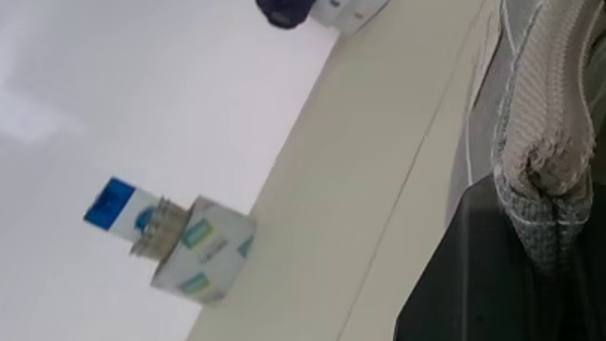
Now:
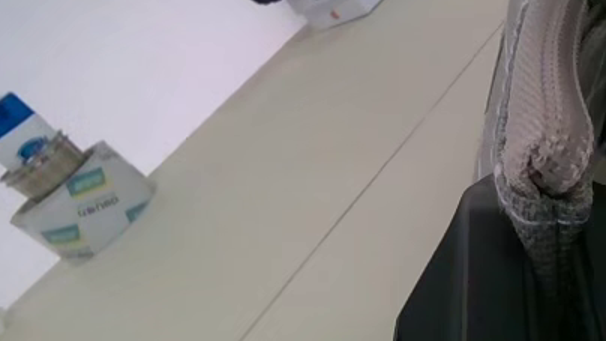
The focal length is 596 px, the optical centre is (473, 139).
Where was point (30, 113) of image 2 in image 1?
[132, 190]
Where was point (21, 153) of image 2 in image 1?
[138, 225]
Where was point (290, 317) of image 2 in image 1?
[377, 290]
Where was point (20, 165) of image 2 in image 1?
[140, 236]
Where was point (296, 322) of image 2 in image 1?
[383, 292]
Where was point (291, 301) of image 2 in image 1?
[376, 276]
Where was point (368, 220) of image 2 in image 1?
[421, 185]
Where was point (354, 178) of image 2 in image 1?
[403, 153]
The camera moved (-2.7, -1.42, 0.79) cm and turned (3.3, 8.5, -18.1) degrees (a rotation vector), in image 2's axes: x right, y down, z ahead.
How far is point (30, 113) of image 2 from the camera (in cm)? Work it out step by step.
In image 1: (132, 190)
Lens distortion: too large to triangulate
Depth by eye ≈ 44.5 cm
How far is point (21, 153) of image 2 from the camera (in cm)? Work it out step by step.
In image 1: (138, 225)
Lens distortion: too large to triangulate
Depth by eye ≈ 44.4 cm
